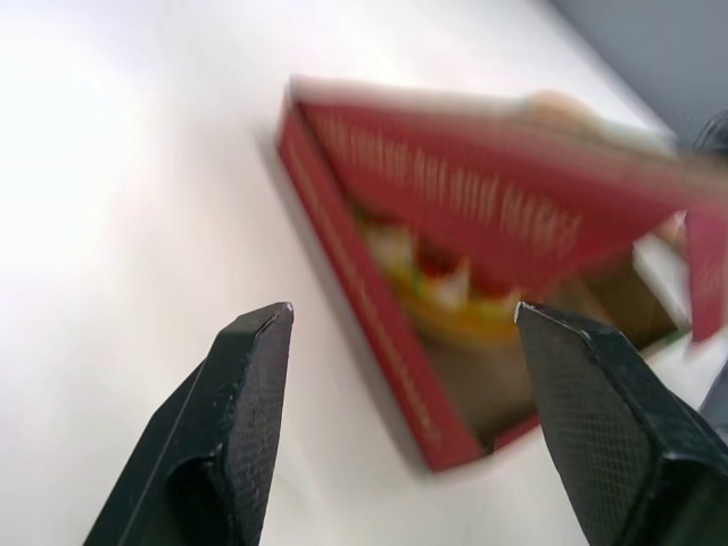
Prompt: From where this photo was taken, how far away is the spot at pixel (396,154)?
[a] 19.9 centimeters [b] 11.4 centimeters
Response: [a]

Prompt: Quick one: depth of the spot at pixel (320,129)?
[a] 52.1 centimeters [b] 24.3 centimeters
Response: [b]

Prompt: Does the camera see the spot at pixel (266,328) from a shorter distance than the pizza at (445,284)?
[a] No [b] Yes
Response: [b]

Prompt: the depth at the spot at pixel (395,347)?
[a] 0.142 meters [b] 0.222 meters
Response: [b]

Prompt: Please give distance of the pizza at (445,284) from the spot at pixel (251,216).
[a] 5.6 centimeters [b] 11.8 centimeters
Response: [b]

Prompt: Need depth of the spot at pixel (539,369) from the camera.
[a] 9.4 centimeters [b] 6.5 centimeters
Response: [a]

